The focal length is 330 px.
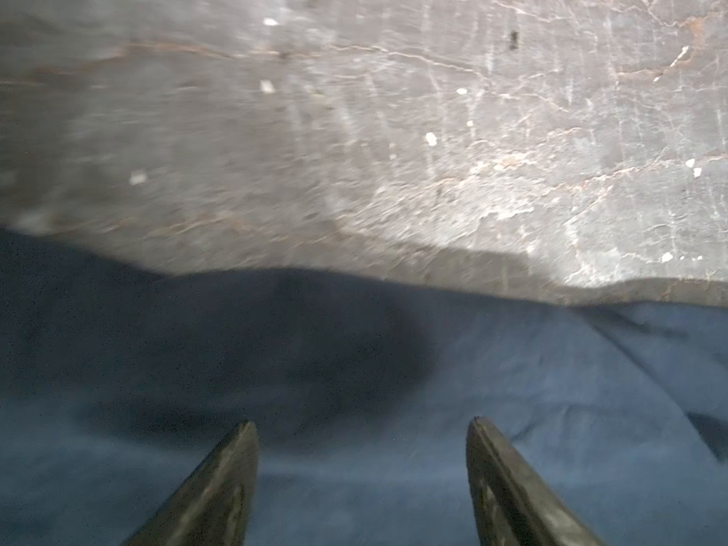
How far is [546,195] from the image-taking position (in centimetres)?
16.3

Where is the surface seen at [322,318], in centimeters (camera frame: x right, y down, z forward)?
(-1.7, 1.7, 13.4)

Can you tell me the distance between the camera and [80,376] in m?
0.114

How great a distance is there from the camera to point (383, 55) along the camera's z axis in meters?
0.141

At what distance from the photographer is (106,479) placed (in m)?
0.116

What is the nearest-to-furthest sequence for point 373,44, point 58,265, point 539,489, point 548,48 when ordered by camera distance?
point 539,489 → point 58,265 → point 373,44 → point 548,48

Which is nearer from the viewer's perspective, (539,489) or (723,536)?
(539,489)

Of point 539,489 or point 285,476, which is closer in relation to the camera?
point 539,489

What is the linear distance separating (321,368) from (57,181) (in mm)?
114

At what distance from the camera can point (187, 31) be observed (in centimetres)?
12.3

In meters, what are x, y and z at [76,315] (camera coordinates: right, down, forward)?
(-0.101, 0.014, 0.115)

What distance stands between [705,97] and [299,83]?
23.6 cm

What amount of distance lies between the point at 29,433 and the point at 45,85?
4.40 inches

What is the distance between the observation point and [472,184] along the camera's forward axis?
0.153 m

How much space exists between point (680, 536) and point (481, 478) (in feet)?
0.529

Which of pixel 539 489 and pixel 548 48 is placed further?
pixel 548 48

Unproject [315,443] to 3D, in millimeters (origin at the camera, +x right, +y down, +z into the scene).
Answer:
(-19, 61, 128)

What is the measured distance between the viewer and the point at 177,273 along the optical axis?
0.123 meters

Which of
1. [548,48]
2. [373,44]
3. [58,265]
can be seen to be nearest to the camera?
[58,265]

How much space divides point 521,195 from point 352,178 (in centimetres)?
8.4

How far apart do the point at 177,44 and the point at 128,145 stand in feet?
0.134

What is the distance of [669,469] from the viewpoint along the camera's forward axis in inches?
6.29

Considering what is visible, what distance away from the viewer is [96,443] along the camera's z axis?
0.115m
